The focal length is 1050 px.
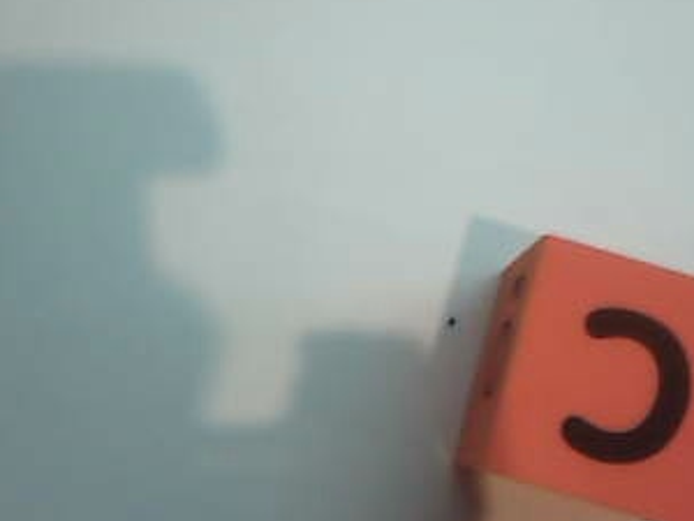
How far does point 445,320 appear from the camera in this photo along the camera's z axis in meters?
0.265

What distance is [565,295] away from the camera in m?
0.215

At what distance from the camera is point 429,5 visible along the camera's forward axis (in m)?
0.277

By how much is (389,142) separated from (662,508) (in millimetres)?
114

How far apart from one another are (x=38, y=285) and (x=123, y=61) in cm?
6.2

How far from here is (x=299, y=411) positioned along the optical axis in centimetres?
26.1

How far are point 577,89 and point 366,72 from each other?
0.056 meters

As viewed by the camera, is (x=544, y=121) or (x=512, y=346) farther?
(x=544, y=121)

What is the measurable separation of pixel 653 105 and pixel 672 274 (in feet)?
0.245

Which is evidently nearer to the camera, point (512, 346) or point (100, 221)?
point (512, 346)

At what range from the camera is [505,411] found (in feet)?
0.694

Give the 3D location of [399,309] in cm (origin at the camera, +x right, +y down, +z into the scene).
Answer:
(1.3, 1.2, 26.5)

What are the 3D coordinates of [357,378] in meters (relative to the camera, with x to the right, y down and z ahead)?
(0.003, 0.029, 0.263)

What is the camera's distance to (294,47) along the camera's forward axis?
275 millimetres

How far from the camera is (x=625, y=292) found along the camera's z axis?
215 mm

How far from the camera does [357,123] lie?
27.2 centimetres

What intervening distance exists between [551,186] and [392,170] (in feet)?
0.137

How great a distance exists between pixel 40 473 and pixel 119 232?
61 millimetres

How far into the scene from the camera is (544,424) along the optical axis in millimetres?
211

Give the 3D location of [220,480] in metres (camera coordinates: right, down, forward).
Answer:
(-0.031, 0.054, 0.259)
